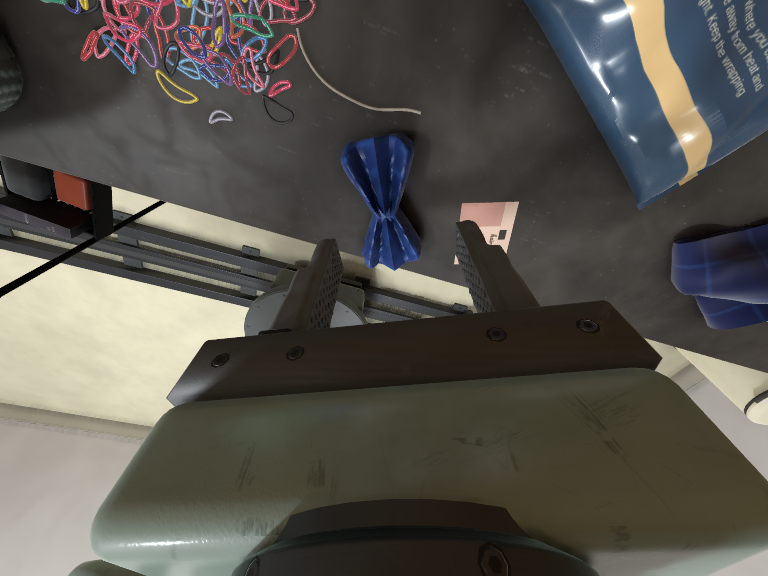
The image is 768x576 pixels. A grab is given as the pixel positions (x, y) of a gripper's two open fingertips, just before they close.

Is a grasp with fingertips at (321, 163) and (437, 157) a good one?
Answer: Yes

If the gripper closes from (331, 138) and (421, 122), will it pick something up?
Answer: No

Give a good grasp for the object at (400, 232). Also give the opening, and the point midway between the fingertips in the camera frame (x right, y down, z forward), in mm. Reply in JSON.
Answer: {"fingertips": [[356, 208], [418, 200]], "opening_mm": 48, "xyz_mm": [2, -64, 223]}

